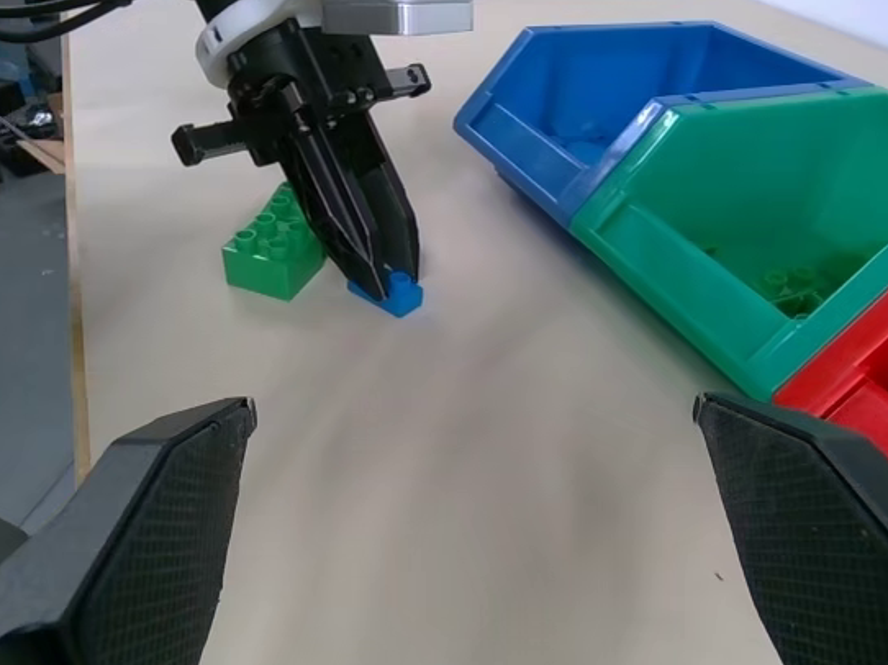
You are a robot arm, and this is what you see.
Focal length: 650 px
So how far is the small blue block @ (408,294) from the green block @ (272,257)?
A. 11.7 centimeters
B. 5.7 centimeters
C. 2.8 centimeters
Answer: B
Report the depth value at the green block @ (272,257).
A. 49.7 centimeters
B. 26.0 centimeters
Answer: B
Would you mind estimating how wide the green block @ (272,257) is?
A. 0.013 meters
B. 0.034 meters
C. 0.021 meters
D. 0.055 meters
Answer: B
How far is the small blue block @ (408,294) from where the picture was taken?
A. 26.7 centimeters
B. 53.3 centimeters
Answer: A
